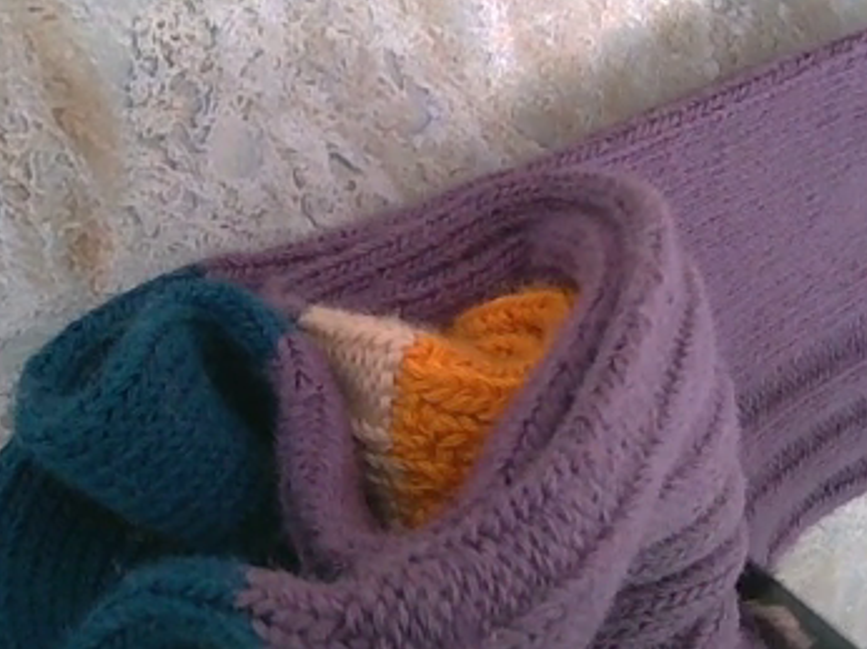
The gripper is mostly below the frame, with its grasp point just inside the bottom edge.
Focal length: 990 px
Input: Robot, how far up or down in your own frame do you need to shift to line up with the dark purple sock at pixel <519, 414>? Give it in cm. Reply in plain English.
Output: The dark purple sock at pixel <519, 414> is 2.5cm up.
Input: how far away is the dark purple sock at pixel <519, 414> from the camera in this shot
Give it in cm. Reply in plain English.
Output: Its depth is about 8.4cm.
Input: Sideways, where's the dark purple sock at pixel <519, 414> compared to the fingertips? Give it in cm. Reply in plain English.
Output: It's 0.5cm to the right.
